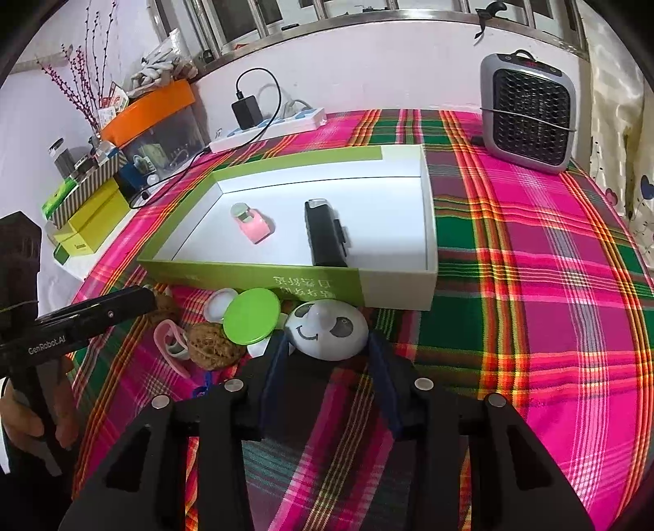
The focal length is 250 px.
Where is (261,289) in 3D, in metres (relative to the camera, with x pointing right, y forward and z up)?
(-0.034, 0.133, -0.008)

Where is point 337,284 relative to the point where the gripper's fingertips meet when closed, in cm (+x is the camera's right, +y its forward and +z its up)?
(0.5, 0.2, 3.1)

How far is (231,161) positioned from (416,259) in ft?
1.25

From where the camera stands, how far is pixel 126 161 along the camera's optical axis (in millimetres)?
386

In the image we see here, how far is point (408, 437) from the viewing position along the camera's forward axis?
6.3 cm

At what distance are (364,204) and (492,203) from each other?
0.379 feet

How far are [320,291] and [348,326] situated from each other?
0.099ft

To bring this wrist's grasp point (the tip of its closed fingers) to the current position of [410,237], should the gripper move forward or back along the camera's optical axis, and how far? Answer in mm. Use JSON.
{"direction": "forward", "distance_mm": 43}

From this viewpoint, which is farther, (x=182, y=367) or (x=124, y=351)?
(x=124, y=351)

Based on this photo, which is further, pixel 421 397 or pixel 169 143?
pixel 169 143

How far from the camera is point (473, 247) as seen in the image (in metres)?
0.15

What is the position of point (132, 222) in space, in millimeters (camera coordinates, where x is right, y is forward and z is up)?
(-363, 363, 97)

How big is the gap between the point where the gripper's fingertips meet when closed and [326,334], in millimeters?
16

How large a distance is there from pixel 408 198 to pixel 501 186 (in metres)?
0.10

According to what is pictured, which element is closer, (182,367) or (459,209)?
(182,367)

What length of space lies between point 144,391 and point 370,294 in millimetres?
177

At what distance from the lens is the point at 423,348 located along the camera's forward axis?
0.12 m

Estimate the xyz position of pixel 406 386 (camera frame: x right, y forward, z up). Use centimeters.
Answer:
(2.8, 7.6, -3.8)

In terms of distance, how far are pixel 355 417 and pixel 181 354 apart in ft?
0.37

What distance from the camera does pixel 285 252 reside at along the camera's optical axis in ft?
0.63

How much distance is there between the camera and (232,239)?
0.22m

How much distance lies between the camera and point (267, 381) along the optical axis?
8.2 centimetres

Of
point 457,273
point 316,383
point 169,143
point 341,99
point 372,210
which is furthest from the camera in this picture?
point 169,143

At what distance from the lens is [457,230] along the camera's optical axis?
6.57 inches

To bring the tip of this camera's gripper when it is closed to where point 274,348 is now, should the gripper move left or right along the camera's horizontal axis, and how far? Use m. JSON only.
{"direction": "left", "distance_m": 0.023}

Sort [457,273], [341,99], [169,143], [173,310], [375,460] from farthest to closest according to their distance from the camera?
[169,143]
[341,99]
[173,310]
[457,273]
[375,460]

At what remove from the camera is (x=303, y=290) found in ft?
0.47
